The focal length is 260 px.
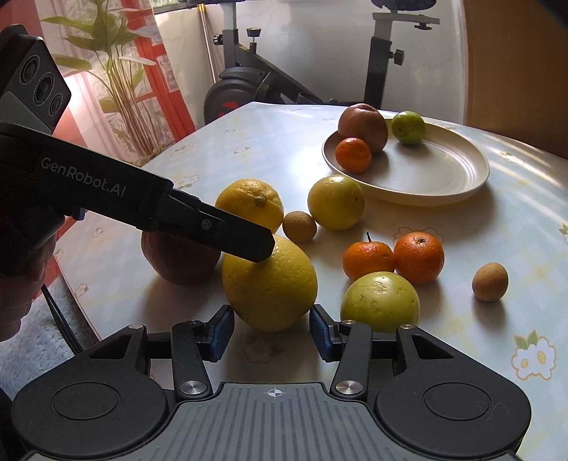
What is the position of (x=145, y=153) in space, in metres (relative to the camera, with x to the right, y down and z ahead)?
(-0.414, -0.308, 0.751)

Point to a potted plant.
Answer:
(116,71)

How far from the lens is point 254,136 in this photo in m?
0.424

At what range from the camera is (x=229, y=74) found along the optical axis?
90.0 cm

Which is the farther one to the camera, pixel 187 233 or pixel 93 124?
pixel 93 124

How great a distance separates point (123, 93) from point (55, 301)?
2.211 ft

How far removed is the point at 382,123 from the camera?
26.2 centimetres

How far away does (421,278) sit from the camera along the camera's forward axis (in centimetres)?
15.5

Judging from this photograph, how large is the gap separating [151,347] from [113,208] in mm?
51

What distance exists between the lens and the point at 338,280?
0.620 ft

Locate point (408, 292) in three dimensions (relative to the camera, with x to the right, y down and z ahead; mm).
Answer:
(72, 23, 127)

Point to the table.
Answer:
(514,227)

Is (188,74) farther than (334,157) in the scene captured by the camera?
Yes

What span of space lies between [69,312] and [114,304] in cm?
9.2

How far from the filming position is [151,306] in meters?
0.210

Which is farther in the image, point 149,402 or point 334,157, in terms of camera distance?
point 334,157

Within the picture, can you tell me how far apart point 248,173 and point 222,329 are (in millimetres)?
256

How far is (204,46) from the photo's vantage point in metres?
1.064

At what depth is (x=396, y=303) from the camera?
0.124 m

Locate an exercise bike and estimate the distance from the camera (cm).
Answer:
(248, 85), 89.8 cm
